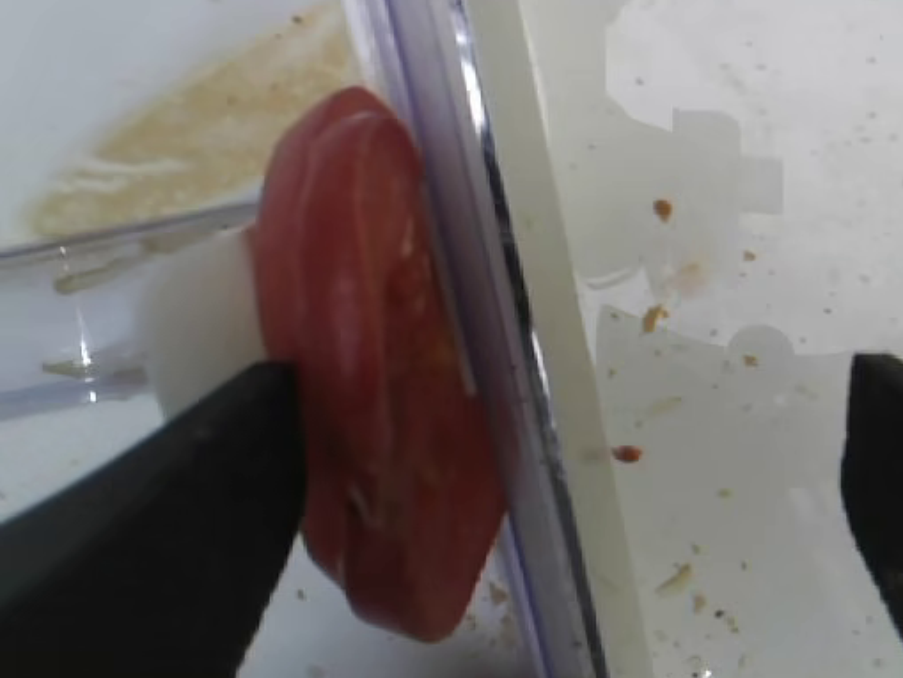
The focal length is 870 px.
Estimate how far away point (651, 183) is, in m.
0.175
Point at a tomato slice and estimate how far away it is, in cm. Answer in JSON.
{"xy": [403, 513], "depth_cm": 12.7}
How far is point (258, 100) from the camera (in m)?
0.170
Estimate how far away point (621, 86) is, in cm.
17.0
